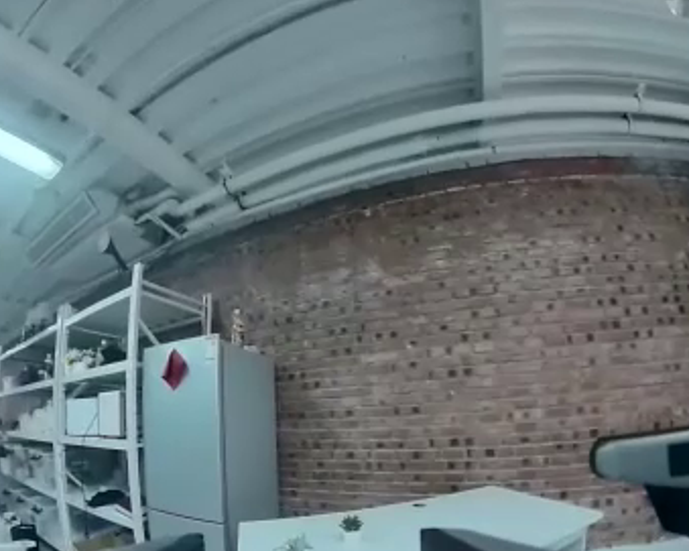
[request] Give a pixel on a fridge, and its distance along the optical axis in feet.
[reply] x=204, y=472, 3 feet
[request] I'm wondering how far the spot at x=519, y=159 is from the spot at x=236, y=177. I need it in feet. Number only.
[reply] 5
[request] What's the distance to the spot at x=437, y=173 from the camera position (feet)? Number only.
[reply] 6
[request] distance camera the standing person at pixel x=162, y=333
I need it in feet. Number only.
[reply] Not visible
